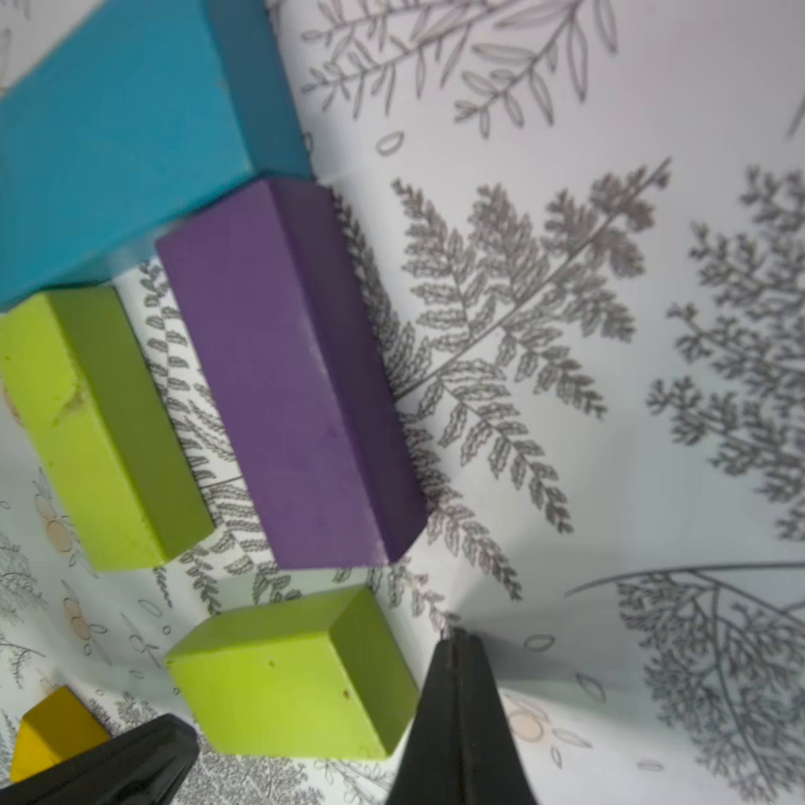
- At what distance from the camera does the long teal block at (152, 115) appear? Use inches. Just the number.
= 2.7
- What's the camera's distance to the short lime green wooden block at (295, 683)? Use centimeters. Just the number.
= 9.8
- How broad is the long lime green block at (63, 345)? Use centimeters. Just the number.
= 3.2
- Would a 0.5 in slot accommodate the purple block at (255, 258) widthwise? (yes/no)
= No.
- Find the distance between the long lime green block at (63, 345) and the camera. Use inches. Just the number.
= 3.7
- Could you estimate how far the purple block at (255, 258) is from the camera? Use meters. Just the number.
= 0.069
